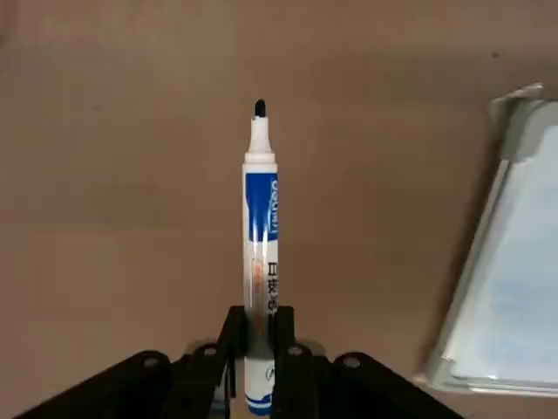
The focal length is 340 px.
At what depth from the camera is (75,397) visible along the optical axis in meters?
0.087

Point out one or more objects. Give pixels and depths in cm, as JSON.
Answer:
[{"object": "marker", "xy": [261, 252], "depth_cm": 13.4}]

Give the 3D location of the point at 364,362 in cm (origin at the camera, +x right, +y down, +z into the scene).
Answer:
(2.5, 4.4, 10.1)

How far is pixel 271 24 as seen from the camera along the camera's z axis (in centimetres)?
23.8

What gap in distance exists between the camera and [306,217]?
0.981 ft

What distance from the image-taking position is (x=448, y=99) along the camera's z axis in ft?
0.836

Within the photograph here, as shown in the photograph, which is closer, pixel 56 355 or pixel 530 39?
pixel 530 39

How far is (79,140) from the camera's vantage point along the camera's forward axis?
0.276m

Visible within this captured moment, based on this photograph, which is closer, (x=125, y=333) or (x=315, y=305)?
(x=315, y=305)

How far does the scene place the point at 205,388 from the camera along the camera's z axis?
0.084 metres

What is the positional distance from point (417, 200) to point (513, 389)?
24.3 centimetres

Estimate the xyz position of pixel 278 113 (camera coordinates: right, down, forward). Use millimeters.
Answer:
(-1, -79, 263)

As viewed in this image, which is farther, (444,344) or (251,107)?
(444,344)

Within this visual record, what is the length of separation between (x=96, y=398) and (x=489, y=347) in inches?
14.48

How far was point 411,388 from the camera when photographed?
0.091 m

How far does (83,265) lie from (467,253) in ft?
1.196

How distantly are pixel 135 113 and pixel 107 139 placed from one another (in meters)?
0.034

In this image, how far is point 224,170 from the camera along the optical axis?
28.3cm
